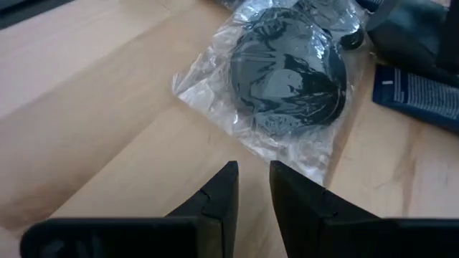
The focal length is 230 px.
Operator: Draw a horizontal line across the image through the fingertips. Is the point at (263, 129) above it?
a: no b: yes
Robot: b
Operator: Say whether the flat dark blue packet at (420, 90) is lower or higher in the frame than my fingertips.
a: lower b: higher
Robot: b
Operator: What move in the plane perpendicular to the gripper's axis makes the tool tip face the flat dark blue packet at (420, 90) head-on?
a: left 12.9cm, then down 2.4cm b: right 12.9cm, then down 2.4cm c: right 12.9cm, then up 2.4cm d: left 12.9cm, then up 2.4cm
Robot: c
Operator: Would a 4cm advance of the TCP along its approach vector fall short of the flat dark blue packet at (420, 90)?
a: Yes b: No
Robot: a
